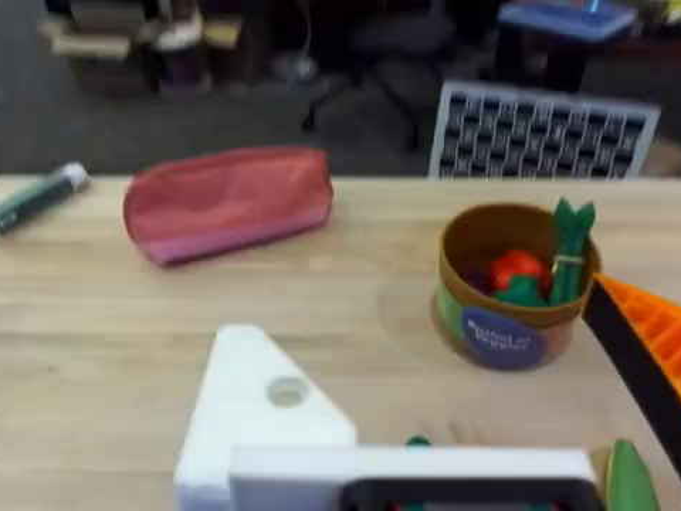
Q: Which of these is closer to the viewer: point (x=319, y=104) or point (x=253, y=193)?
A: point (x=253, y=193)
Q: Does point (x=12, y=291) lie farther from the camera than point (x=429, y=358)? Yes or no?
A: yes
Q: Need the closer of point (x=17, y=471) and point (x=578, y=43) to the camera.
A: point (x=17, y=471)
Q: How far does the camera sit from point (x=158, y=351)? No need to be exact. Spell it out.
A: twenty inches
